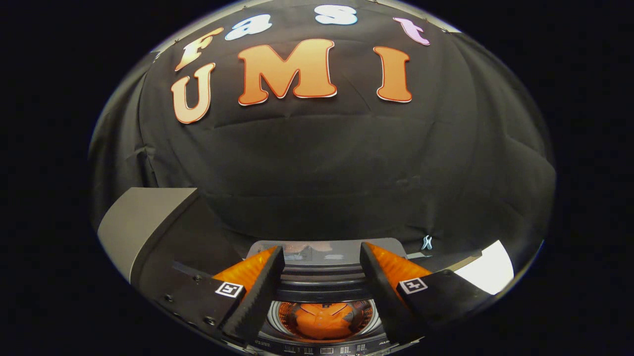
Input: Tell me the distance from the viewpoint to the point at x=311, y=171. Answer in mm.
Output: 702 millimetres.
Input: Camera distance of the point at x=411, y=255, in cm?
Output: 112.3 centimetres.
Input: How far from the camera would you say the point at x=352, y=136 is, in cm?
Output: 63.4 centimetres.
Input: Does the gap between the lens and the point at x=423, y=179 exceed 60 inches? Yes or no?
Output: No.
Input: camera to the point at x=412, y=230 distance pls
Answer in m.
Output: 0.972 metres.
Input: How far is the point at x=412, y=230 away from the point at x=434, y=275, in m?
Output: 1.140 metres.
